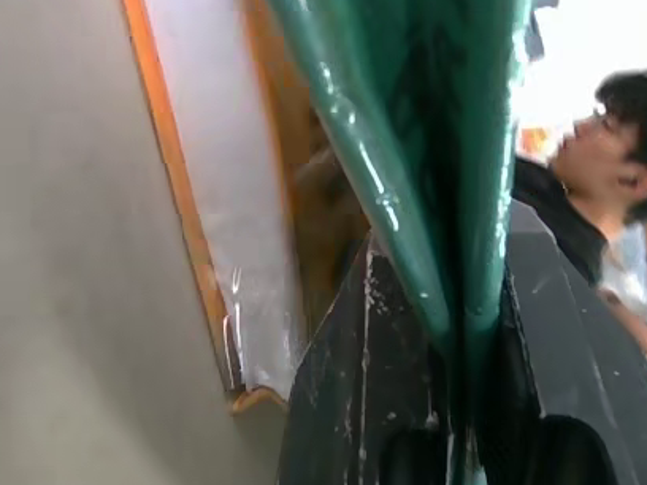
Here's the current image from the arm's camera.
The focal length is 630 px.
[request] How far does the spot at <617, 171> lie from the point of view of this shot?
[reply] About 37.6 inches.
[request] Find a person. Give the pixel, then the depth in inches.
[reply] <641, 175>, 36.9 inches
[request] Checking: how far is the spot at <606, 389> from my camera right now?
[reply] About 2.4 inches.
